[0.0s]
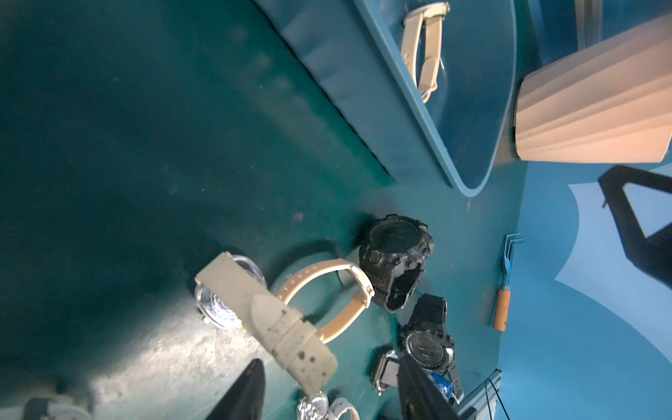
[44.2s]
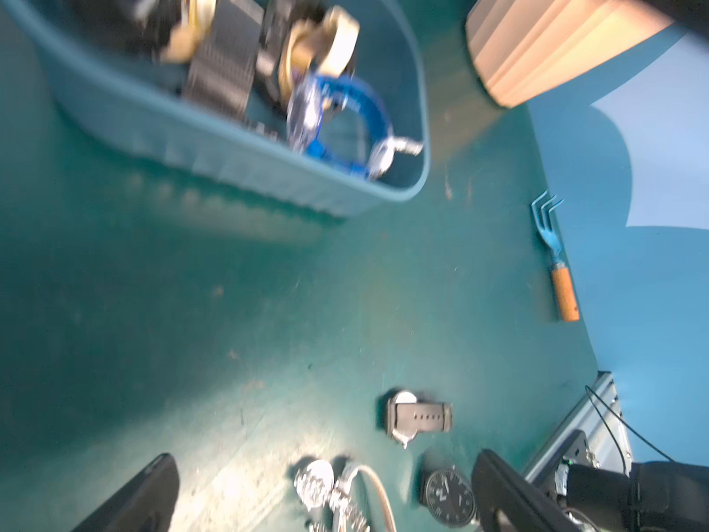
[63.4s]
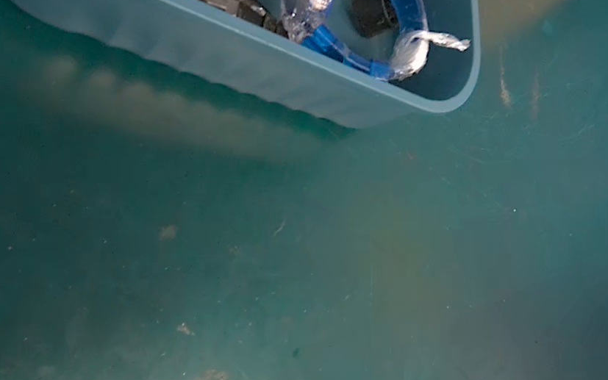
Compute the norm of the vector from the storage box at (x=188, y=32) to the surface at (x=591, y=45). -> 46.6cm
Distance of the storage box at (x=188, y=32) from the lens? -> 18.2cm
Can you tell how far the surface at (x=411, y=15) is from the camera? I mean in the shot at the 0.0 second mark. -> 18.0cm
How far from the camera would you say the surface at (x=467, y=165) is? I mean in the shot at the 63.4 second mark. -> 33.9cm
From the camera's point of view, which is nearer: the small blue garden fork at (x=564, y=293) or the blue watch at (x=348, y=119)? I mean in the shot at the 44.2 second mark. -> the blue watch
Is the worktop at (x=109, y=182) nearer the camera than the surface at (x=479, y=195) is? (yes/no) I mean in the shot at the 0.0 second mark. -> yes
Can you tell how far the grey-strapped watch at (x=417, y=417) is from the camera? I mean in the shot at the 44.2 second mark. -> 24.6cm
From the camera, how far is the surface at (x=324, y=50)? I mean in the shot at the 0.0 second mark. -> 10.9cm
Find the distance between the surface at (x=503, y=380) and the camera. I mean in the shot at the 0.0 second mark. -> 57.8cm
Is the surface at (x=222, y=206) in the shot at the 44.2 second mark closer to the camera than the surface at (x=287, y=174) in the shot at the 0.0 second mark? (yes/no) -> no
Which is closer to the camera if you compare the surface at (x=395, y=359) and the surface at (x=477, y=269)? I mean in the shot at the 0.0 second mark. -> the surface at (x=395, y=359)
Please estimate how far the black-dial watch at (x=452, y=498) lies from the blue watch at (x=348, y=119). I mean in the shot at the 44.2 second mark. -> 31.7cm
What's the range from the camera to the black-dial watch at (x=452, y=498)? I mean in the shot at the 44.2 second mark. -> 24.2cm
